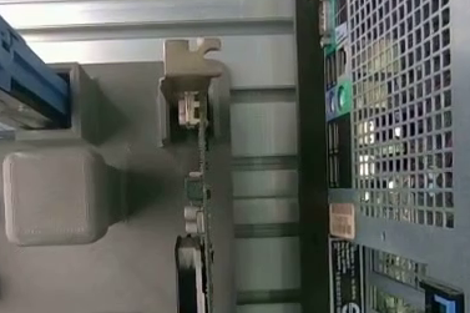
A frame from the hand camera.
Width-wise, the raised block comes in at three centimetres.
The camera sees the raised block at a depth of fifteen centimetres.
